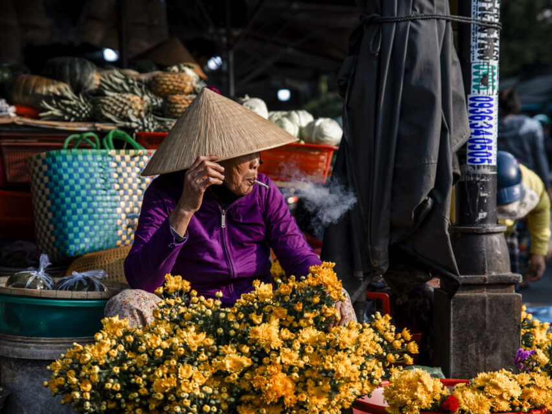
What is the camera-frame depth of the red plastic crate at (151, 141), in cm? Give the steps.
Opposite edges: (135, 134), (167, 135)
Actual size across the view ≈ 20.4 cm
Size in the image = √((167 - 135)² + (135 - 134)²) = 32 px
Focal length ≈ 650 px
Distance = focal length · actual size / size in the image = 650 · 20.4 / 32 = 414.4 cm
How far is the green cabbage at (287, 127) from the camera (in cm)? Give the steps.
Opposite edges: (274, 120), (298, 136)
Actual size across the view ≈ 18.6 cm
Size in the image = √((298 - 274)² + (136 - 120)²) = 29 px
Distance = focal length · actual size / size in the image = 650 · 18.6 / 29 = 416.9 cm
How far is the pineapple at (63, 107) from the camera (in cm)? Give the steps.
Opposite edges: (39, 104), (93, 104)
Actual size across the view ≈ 34.2 cm
Size in the image = 93 - 39 = 54 px
Distance = focal length · actual size / size in the image = 650 · 34.2 / 54 = 411.7 cm
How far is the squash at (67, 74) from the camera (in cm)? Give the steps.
Opposite edges: (47, 60), (97, 87)
Actual size across the view ≈ 39.0 cm
Size in the image = √((97 - 47)² + (87 - 60)²) = 57 px
Distance = focal length · actual size / size in the image = 650 · 39.0 / 57 = 444.7 cm
